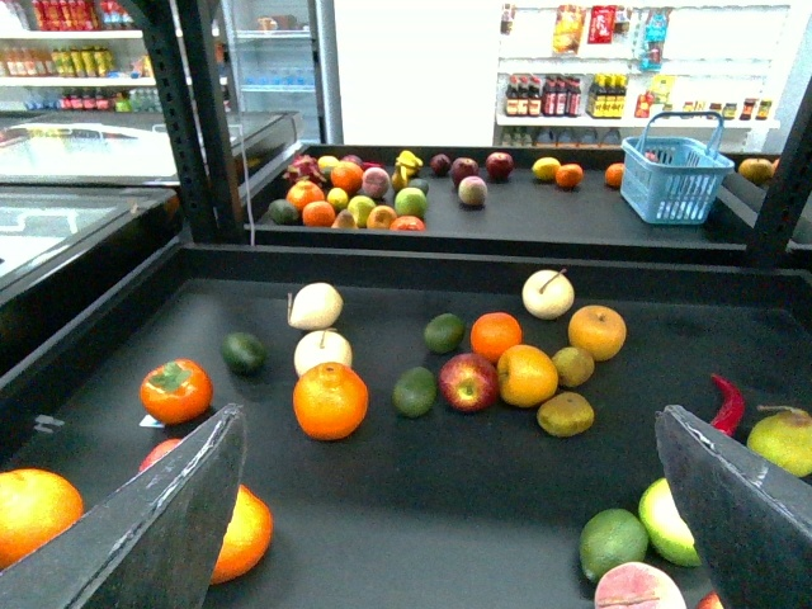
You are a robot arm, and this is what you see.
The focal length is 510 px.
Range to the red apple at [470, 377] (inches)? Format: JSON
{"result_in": 26.1}
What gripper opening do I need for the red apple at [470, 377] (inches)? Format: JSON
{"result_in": 3.1}
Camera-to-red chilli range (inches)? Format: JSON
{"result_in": 26.0}
